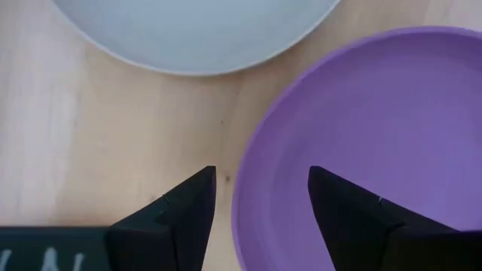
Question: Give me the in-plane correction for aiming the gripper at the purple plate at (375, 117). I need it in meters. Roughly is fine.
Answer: Right: 0.07 metres / up: 0.02 metres

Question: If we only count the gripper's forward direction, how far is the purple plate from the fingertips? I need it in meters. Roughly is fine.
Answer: About 0.04 metres

